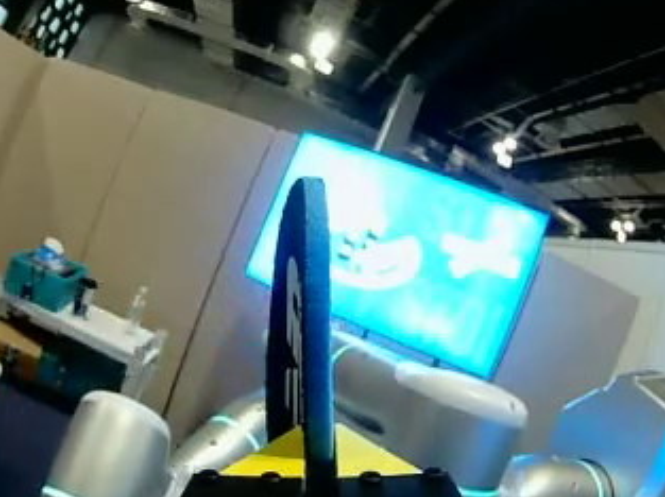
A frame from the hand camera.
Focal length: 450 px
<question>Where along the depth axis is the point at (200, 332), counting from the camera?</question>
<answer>2248 millimeters</answer>
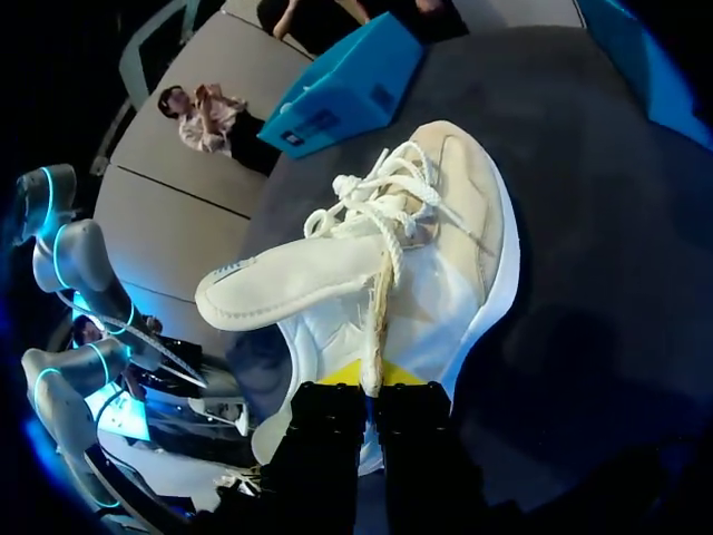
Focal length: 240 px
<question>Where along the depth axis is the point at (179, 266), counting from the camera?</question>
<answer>1336 millimeters</answer>
